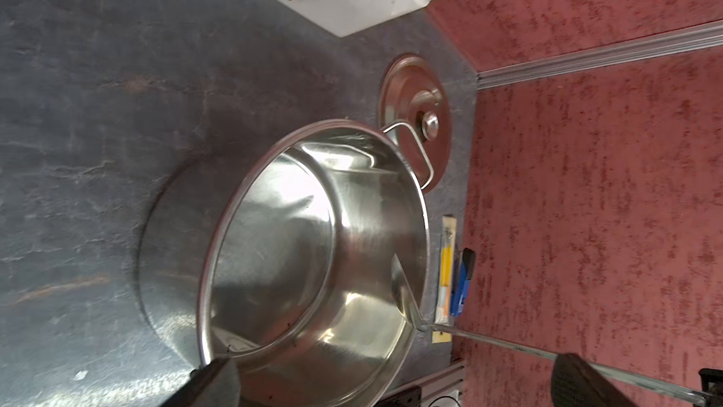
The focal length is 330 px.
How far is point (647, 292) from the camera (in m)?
0.663
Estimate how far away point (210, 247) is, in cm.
20.7
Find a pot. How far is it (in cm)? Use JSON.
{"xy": [269, 246], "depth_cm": 42.0}
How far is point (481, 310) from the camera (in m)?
0.854
